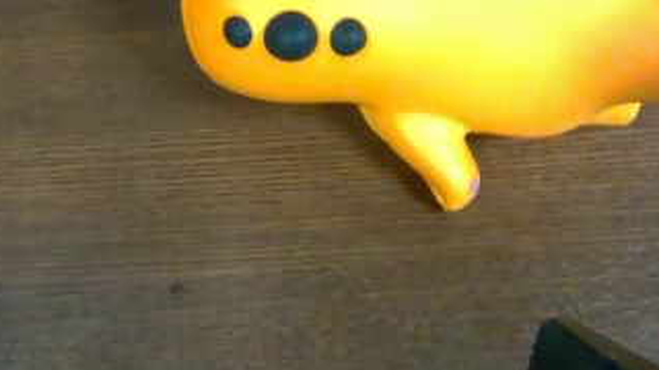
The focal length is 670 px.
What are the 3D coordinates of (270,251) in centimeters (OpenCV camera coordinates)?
(-1.8, 2.0, 20.3)

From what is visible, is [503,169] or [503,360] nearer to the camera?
[503,360]

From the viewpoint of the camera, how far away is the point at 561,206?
0.217 m

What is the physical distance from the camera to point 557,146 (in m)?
0.227

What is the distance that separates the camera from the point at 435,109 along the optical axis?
19.3 centimetres

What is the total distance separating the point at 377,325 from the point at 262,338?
32mm

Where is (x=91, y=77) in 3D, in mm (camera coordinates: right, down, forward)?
(-84, -38, 226)

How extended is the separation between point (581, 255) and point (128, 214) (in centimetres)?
13.5

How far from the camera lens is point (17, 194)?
20.4 cm

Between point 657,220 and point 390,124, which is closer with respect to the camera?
point 390,124

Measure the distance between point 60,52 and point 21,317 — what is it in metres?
0.097

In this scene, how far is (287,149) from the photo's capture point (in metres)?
0.219

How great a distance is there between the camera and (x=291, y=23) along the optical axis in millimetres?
171

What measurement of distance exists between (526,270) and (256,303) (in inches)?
3.08

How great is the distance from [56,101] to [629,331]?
189 millimetres

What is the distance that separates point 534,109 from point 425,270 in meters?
0.055

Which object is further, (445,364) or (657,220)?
(657,220)

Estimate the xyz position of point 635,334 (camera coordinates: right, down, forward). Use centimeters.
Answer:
(8.2, 4.0, 20.1)

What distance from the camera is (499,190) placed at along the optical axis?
218 mm

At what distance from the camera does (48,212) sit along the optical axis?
0.202m

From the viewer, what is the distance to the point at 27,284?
0.192 meters
